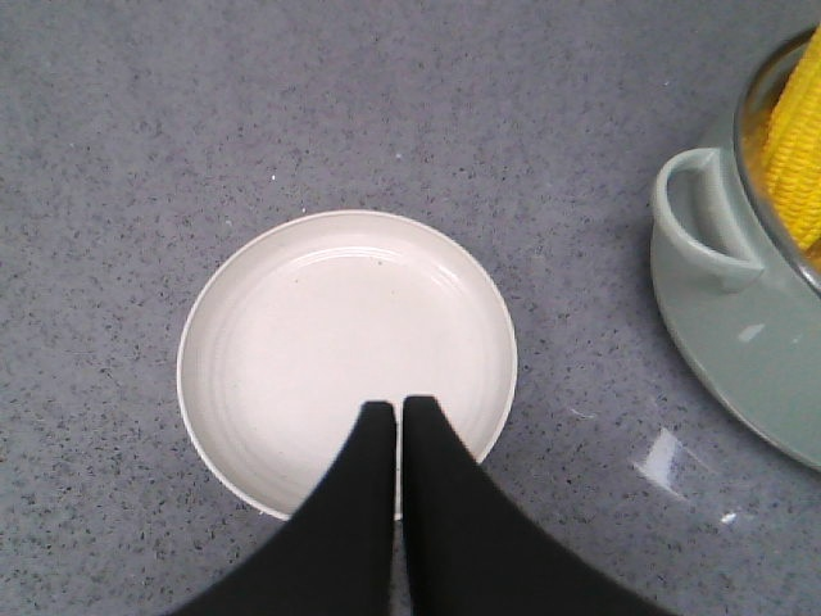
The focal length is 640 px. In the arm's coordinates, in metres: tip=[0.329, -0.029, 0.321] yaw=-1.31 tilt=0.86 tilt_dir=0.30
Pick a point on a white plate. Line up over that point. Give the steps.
White plate: at (255, 345)
Spot straight below the gripper: (399, 558)
Error right in the image ≈ -0.087 m
Error up in the image ≈ 0.117 m
Image right, in the arm's axes = (cos(yaw), sin(yaw)) = (cos(-1.31), sin(-1.31)) = (0.258, -0.966)
Image up, in the arm's axes = (-sin(yaw), cos(yaw)) = (0.966, 0.258)
Move = error right × image right + error up × image up = -0.087 × (0.258, -0.966) + 0.117 × (0.966, 0.258) = (0.091, 0.114) m
Target = tip + move = (0.329, -0.029) + (0.091, 0.114) = (0.420, 0.085) m
Distance to move = √(0.091² + 0.114²) = 0.146 m
Lined up before moving (within 0.02 m)? 0.146 ≥ 0.02, so no
